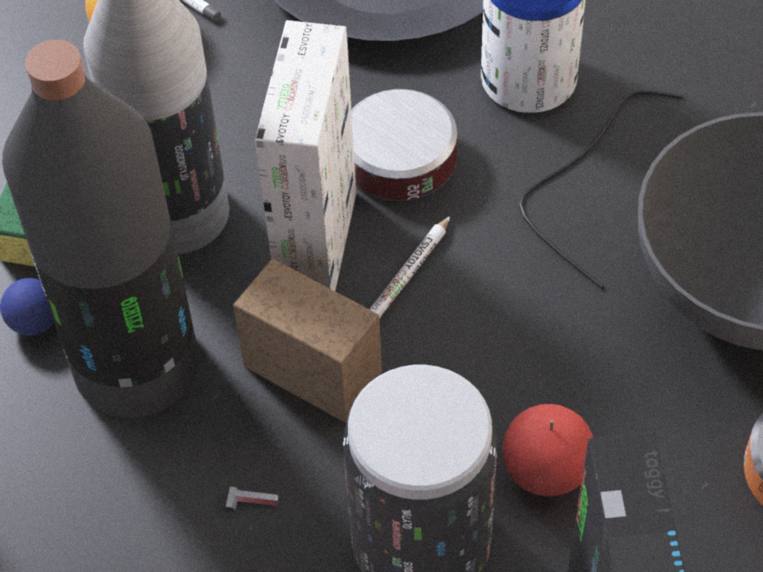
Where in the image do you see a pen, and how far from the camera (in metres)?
(409, 268), 1.200 metres

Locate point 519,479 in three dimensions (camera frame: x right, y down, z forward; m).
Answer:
(0.088, 0.124, 1.081)

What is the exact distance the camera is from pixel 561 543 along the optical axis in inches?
42.75

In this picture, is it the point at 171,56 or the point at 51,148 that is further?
the point at 171,56

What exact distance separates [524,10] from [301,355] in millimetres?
304

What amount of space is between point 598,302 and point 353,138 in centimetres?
21.6

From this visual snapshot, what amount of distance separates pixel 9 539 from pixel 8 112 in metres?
0.367

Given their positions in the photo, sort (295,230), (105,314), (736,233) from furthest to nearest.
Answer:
(736,233) → (295,230) → (105,314)

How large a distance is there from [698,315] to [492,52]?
273 mm

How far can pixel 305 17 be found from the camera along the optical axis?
1.321m

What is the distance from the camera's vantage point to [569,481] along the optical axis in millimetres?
1072

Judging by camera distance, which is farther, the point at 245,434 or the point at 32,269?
the point at 32,269

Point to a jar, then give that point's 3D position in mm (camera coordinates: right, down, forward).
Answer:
(420, 473), at (22, 105, 944)

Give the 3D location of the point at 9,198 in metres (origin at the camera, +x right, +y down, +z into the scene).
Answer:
(-0.266, -0.063, 1.206)

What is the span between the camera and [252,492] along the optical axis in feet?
3.624

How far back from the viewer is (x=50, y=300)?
1.059 metres

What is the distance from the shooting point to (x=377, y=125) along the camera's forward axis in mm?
1242

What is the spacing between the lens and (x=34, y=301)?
115.9 cm

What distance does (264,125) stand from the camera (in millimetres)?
1058
